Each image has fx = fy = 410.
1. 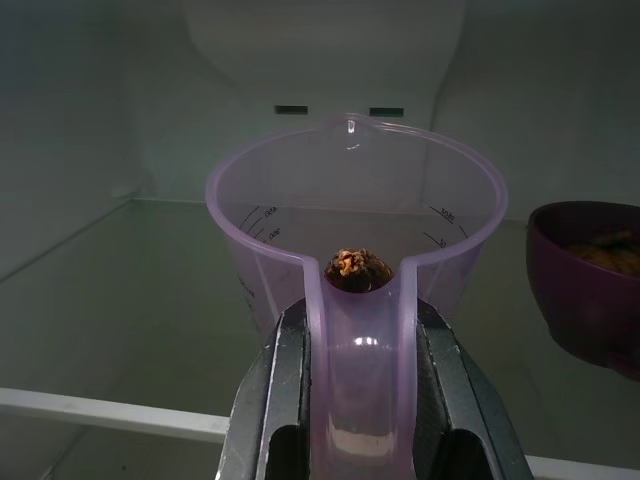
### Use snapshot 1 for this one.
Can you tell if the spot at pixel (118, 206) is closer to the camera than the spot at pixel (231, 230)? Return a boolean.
False

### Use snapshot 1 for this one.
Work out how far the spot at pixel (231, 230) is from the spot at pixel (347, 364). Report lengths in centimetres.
4.5 centimetres

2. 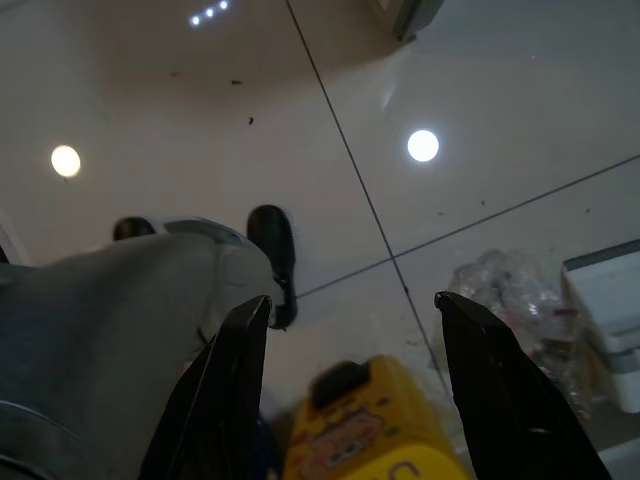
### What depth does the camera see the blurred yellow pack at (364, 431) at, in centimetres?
48.2 centimetres

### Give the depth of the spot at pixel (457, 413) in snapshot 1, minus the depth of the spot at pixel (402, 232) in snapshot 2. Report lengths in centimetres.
-59.1 centimetres

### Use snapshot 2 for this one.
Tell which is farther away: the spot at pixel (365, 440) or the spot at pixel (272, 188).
The spot at pixel (272, 188)

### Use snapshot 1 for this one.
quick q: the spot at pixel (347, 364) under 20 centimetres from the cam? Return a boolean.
True

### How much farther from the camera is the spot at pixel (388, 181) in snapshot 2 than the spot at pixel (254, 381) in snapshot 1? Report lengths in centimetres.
58.2 centimetres

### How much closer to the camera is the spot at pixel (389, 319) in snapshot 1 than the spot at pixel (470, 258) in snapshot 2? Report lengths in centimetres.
56.4 centimetres

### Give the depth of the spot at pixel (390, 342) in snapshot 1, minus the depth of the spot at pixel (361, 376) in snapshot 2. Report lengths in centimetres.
-54.5 centimetres

